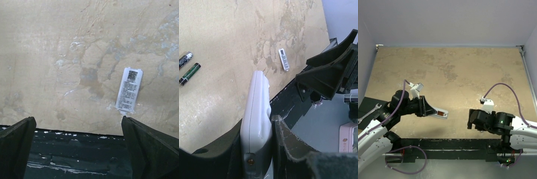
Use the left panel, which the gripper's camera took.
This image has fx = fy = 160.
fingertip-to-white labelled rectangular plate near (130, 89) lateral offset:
68 millimetres to the right.
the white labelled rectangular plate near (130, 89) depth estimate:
214 millimetres.
